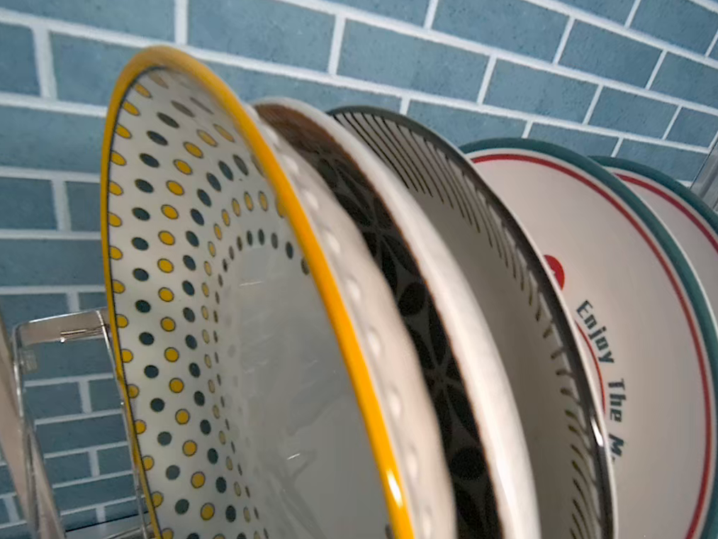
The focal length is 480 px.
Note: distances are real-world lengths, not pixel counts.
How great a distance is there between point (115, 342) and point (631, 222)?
20.7 centimetres

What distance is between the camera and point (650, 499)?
0.507ft

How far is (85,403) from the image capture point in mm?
436

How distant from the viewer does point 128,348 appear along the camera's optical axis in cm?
20.9

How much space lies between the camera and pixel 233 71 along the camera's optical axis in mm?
325

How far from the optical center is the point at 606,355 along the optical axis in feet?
0.586

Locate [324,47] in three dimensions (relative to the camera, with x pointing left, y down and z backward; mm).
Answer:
(21, -141, -333)

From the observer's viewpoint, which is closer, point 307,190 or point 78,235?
point 307,190

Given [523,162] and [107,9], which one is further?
[107,9]

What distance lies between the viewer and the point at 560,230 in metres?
0.193

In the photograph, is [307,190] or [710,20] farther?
[710,20]

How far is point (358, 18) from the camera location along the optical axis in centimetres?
33.0

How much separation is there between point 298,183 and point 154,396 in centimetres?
15.6

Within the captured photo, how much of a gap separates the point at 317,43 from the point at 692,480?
12.25 inches

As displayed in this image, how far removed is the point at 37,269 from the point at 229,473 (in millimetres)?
231

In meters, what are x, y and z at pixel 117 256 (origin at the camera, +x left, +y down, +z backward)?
(0.091, -0.005, -0.202)

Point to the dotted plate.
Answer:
(245, 365)

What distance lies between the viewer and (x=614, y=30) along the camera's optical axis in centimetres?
39.3
